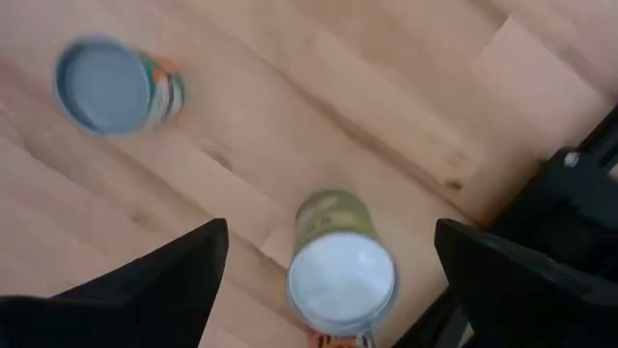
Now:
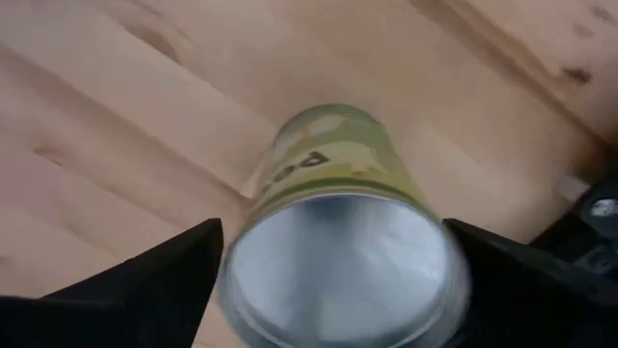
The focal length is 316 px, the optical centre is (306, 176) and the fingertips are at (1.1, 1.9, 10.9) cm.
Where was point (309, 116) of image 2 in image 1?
[317, 199]
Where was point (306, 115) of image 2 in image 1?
[315, 198]
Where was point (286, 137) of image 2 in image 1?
[305, 212]
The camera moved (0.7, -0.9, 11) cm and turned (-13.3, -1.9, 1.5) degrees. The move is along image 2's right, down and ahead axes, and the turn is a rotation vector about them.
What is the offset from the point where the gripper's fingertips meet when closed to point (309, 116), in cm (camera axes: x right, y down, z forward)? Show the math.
Same point in image 1: (317, 199)
Lens distortion: too large to triangulate
Depth ≈ 14.4 cm
Right of the camera = (x - centre x) * depth / focal length = (309 - 306) * 14.4 / 316 = 0.1 cm
Down from the camera = (y - centre y) * depth / focal length = (116 - 176) * 14.4 / 316 = -2.7 cm
From the fingertips = (right, down, depth) - fingertips = (0.1, -2.7, 14.4) - (1.1, 1.9, 10.9) = (-1.0, -4.6, 3.5) cm
Would closing now pinch that exact spot? no
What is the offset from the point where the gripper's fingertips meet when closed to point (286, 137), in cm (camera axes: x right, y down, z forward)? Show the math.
Same point in image 1: (305, 212)
Lens distortion: small, but there's too little parallax to triangulate reliably
Depth ≈ 13.3 cm
Right of the camera = (x - centre x) * depth / focal length = (286 - 306) * 13.3 / 316 = -0.8 cm
Down from the camera = (y - centre y) * depth / focal length = (137 - 176) * 13.3 / 316 = -1.6 cm
From the fingertips = (right, down, depth) - fingertips = (-0.8, -1.6, 13.3) - (1.1, 1.9, 10.9) = (-1.9, -3.5, 2.4) cm
Would closing now pinch that exact spot? no
